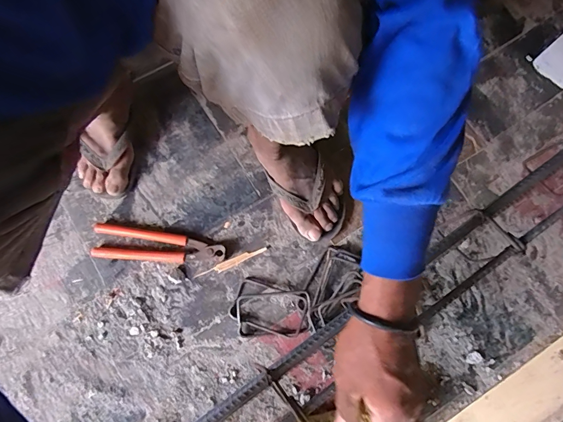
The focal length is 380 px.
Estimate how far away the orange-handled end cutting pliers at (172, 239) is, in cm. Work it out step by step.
Edges: (90, 249), (224, 259)
Physical span parallel to the image plane ≈ 22.3 cm
Span in pixels = √((224 − 90)² + (259 − 249)²) = 134 px
Distance = focal length × physical span / span in pixels = 380 × 22.3 / 134 = 63.2 cm
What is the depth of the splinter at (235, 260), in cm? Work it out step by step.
Edges: (194, 278), (268, 246)
Physical span parallel to the image plane ≈ 13.7 cm
Span in pixels = √((268 − 194)² + (278 − 246)²) = 81 px
Distance = focal length × physical span / span in pixels = 380 × 13.7 / 81 = 64.3 cm
